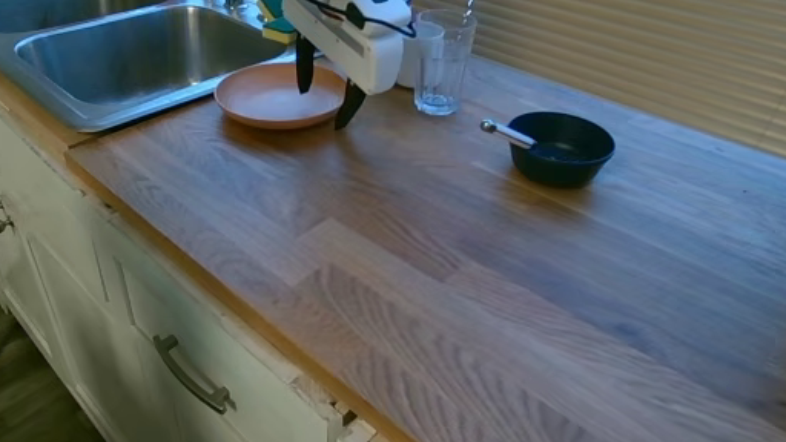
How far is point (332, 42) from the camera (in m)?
0.735
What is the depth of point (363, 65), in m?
0.701
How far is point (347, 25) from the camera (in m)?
0.683
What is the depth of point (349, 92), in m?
0.753
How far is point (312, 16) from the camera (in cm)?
75.2
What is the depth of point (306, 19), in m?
0.764
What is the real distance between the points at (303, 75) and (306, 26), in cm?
7.9
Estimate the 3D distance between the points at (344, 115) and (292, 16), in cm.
14.7
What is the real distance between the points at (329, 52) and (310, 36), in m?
0.040
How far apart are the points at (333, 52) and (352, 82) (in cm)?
4.2
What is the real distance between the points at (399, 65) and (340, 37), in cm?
8.1
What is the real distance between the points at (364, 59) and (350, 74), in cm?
3.7
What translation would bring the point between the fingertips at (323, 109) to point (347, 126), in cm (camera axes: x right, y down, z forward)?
3.3, 2.5, -2.6
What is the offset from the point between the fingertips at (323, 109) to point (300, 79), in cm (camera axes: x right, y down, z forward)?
-3.2, -4.2, 0.2
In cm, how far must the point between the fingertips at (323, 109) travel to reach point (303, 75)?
5.3
